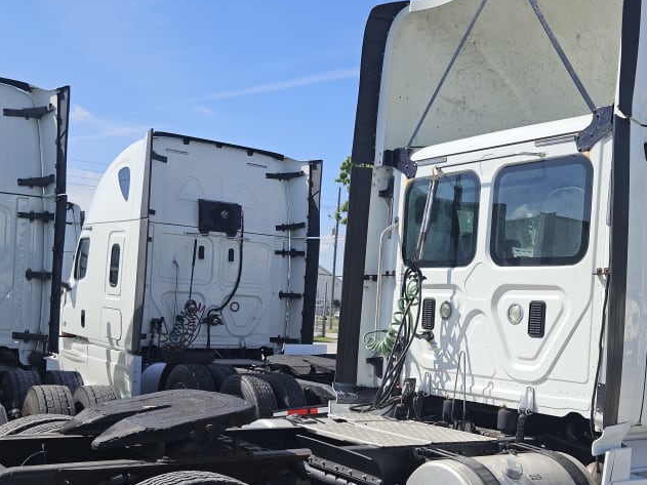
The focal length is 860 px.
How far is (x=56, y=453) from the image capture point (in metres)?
4.03

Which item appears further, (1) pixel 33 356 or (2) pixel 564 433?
(1) pixel 33 356

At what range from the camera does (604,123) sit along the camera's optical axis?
462cm

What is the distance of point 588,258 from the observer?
15.2 ft

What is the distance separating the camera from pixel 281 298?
34.6 feet

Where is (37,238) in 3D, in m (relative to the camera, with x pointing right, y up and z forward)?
(-2.62, 0.02, 8.24)

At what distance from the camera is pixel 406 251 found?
5.87 m

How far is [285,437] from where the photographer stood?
4.68 meters

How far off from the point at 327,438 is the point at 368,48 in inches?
113

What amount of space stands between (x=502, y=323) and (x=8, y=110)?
524 cm

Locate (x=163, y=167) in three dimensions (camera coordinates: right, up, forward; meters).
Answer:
(-1.73, 0.80, 9.74)

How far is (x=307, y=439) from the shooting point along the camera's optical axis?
15.3 ft

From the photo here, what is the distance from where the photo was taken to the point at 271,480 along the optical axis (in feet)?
13.6

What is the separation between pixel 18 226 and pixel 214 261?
2.43 meters

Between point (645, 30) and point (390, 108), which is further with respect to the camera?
point (390, 108)

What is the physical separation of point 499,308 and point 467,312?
269 millimetres

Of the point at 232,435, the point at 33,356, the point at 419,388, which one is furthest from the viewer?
the point at 33,356

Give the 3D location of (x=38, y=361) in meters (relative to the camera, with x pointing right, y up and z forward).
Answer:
(-2.62, -1.11, 8.16)

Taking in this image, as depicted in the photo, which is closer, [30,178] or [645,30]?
[645,30]

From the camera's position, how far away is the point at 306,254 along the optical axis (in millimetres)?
10542

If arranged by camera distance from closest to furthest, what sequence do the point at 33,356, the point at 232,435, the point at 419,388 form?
the point at 232,435 < the point at 419,388 < the point at 33,356

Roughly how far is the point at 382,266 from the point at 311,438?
5.72 feet

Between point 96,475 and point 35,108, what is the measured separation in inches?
217
